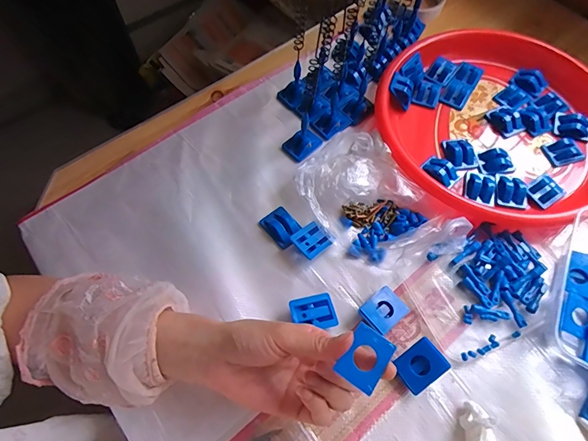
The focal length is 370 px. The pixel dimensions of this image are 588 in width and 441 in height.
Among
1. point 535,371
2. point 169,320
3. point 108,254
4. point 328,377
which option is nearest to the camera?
point 328,377

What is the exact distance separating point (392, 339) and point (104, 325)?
267 millimetres

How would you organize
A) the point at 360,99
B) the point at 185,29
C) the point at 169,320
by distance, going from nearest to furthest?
1. the point at 169,320
2. the point at 360,99
3. the point at 185,29

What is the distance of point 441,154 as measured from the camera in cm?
47.6

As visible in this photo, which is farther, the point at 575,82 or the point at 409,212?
the point at 575,82

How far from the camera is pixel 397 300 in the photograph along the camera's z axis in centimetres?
38.1

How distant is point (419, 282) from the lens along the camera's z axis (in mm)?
408

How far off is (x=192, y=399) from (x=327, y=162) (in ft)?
0.934

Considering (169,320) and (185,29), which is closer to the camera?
(169,320)

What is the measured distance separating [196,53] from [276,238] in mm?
986

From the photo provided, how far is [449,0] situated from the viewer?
24.78 inches

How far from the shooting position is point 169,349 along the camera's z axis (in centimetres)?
31.3

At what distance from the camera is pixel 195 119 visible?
494 millimetres

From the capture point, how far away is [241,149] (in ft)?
1.560

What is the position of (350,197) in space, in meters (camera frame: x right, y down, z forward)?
(0.064, -0.027, 0.427)

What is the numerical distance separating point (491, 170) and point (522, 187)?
1.58 inches

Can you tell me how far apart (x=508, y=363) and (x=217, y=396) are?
0.282 m

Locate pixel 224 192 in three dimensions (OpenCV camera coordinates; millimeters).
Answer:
(-84, -34, 445)

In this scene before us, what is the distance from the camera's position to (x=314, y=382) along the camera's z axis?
0.289 meters

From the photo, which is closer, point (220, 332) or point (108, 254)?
point (220, 332)

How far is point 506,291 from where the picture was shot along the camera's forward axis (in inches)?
15.55

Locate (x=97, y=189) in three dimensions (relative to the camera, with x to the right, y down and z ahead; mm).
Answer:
(-238, -38, 444)

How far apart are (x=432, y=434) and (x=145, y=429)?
26.0 centimetres
